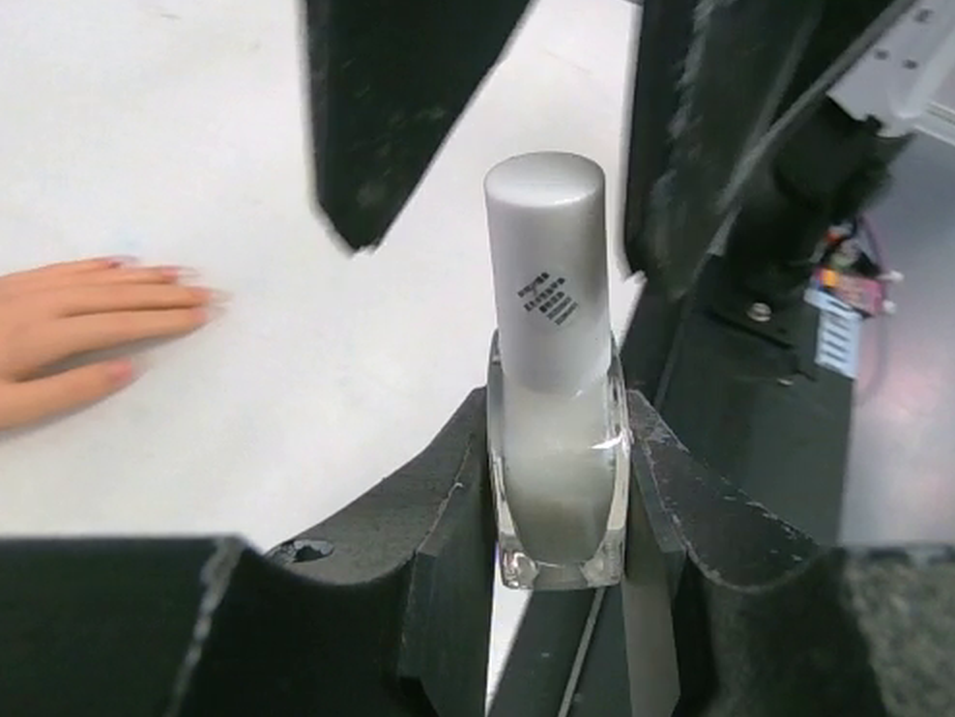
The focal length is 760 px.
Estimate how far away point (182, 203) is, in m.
0.482
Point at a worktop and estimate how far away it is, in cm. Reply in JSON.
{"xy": [142, 37], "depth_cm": 55.7}
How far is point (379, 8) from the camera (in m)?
0.104
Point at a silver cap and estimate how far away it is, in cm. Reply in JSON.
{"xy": [548, 250], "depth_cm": 9.8}
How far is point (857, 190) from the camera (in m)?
0.509
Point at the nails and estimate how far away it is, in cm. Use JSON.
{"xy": [184, 275], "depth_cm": 45.4}
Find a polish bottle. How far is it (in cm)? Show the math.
Position in the image: (561, 453)
Opposite edges: (489, 370), (619, 369)
Size in pixels = sqrt((619 - 489)^2 + (370 - 369)^2) = 130 px
True size ≈ 2.1 cm
Distance = focal length * true size / size in pixels = 760 * 2.1 / 130 = 12.3 cm
